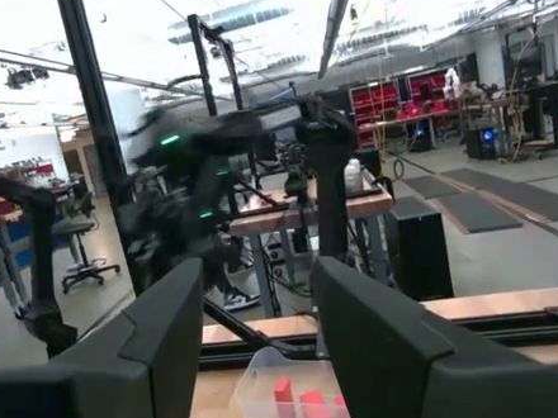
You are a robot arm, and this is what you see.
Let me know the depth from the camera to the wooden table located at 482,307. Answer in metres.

0.824 metres

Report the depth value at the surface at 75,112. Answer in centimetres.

485.5 centimetres

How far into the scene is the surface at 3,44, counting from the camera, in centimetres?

315.9 centimetres

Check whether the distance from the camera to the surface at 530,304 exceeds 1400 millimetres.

no

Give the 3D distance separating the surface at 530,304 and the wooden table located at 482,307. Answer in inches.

3.0 inches

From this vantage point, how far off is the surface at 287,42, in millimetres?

5285 millimetres

